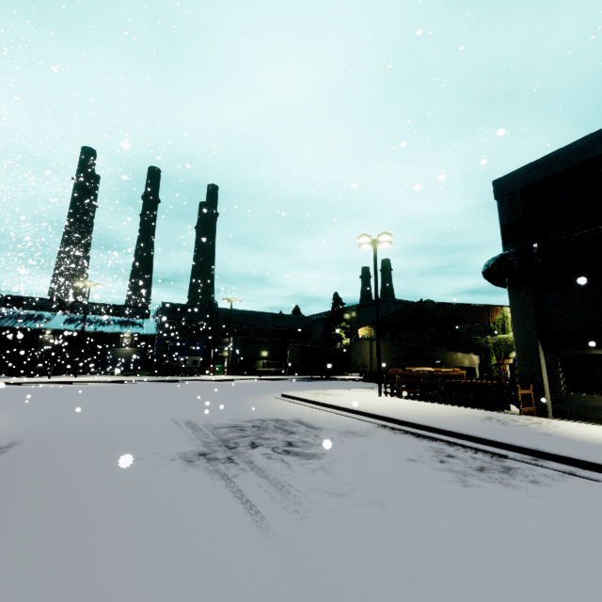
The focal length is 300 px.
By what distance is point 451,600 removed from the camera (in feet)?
9.39

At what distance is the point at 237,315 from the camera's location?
47.9 metres

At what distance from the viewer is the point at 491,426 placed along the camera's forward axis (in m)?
9.73

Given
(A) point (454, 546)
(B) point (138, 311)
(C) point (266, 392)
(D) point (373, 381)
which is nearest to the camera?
(A) point (454, 546)

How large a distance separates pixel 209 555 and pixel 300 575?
1089mm

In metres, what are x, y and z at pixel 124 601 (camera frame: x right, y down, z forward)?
(-1.63, 2.78, 2.79)

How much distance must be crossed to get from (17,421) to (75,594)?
11.2m

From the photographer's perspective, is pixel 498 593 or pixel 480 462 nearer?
pixel 498 593

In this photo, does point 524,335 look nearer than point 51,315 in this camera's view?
Yes

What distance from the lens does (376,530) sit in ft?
13.3

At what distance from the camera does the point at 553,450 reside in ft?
23.0

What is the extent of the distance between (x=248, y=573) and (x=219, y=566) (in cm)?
35

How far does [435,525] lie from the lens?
4.21m

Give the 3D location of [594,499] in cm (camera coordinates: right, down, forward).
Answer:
(497, 337, 509)

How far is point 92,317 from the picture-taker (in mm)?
44250

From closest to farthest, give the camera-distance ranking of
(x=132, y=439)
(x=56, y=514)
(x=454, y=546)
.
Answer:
(x=454, y=546), (x=56, y=514), (x=132, y=439)

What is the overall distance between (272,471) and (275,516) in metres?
1.85

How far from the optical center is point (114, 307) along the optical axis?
160 ft

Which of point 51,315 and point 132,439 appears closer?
point 132,439

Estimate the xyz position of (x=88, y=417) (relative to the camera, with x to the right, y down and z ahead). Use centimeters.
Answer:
(-823, 451, 1168)

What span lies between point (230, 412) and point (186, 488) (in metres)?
8.15

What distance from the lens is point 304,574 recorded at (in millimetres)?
3191

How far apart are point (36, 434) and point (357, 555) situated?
1015cm
